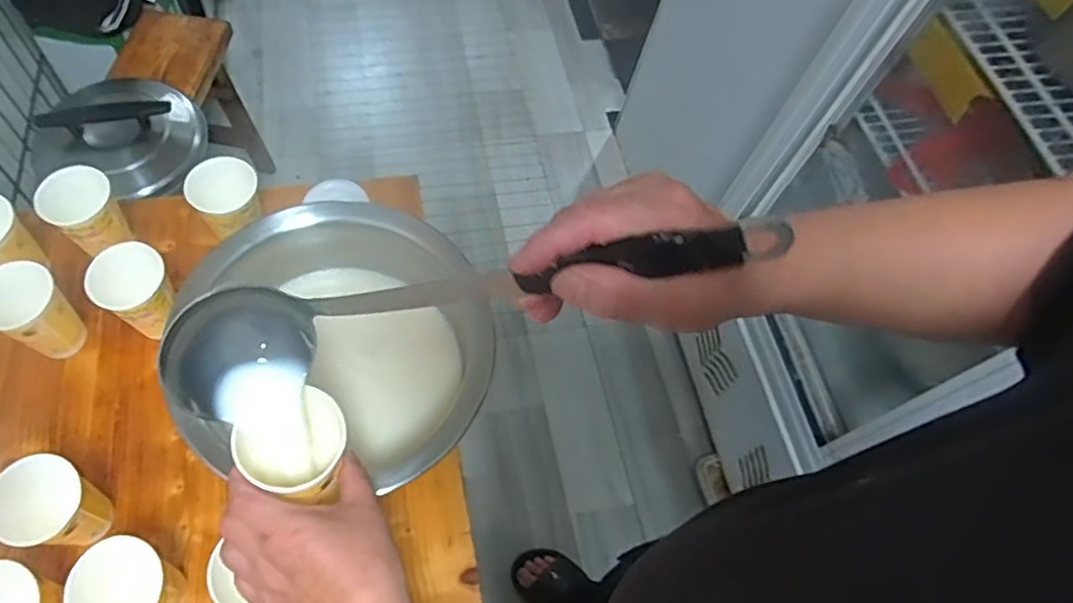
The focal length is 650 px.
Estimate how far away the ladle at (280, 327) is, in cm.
35.2
